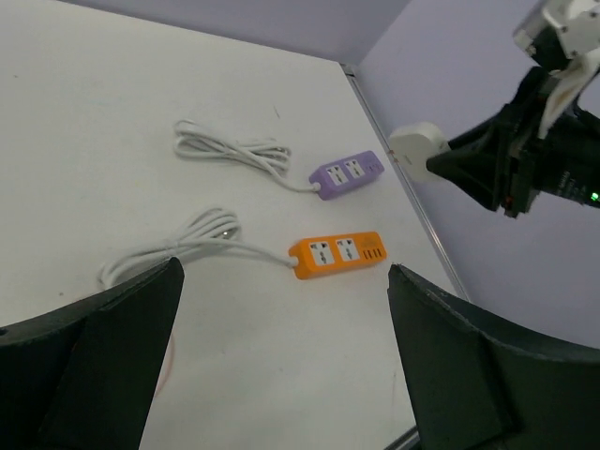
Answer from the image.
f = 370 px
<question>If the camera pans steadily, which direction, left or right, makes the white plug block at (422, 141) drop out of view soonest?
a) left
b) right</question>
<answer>a</answer>
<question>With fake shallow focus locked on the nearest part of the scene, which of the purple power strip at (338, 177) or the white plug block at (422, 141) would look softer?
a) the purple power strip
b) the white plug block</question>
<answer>a</answer>
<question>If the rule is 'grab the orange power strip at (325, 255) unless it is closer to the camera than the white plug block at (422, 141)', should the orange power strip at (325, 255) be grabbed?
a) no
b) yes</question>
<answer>b</answer>
